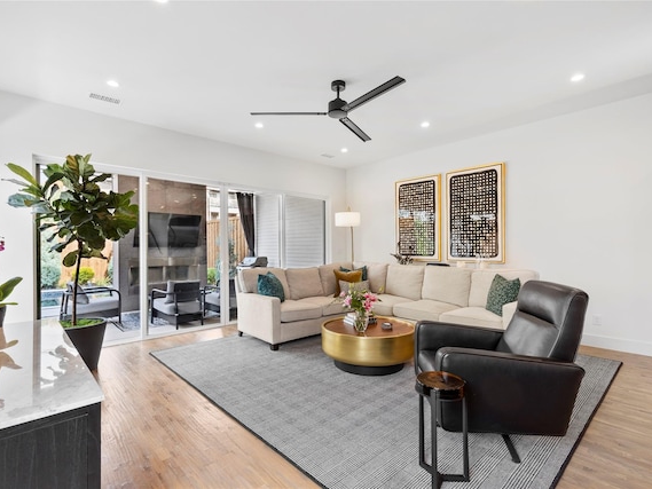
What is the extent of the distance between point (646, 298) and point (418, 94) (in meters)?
3.35

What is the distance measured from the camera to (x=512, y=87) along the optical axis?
3.52 m

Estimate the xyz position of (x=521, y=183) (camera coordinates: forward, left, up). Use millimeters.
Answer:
(4682, -2674, 830)

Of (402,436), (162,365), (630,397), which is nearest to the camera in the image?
(402,436)

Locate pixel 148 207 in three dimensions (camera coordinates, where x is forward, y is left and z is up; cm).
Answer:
(457, 245, 50)

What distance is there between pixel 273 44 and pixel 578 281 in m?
4.38

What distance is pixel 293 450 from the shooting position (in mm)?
2033

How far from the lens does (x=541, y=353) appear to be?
2.05m

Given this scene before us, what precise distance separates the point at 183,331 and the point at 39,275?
1.83 meters

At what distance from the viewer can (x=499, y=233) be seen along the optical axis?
4.84m

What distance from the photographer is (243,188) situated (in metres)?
5.52

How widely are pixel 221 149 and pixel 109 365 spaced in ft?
10.9

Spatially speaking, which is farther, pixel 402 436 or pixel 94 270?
pixel 94 270

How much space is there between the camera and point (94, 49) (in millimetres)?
2726

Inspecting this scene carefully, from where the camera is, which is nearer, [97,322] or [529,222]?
[97,322]

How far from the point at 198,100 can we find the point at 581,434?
445 cm

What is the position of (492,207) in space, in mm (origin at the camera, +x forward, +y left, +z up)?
(4913, -2384, 527)

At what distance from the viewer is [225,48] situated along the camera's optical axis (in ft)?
9.07

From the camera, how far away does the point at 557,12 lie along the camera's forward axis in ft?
7.85

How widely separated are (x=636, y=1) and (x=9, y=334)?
440 centimetres

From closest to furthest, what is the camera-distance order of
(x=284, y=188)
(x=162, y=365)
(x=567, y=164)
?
(x=162, y=365) → (x=567, y=164) → (x=284, y=188)

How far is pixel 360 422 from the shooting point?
7.74 feet

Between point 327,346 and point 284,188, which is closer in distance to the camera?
point 327,346
